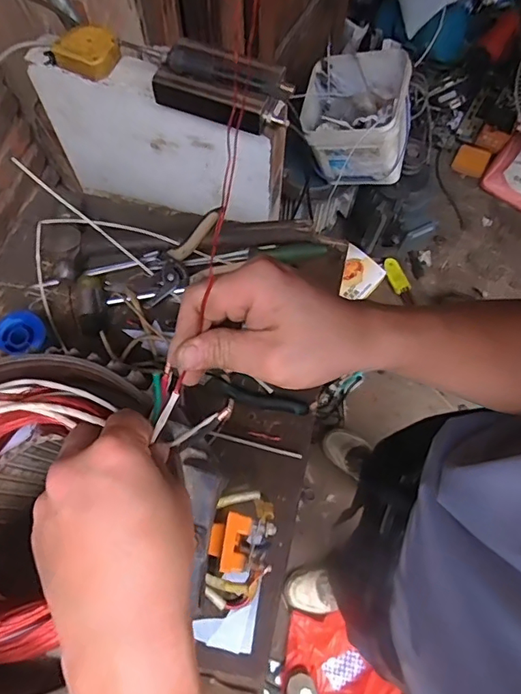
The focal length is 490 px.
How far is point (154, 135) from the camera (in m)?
0.69
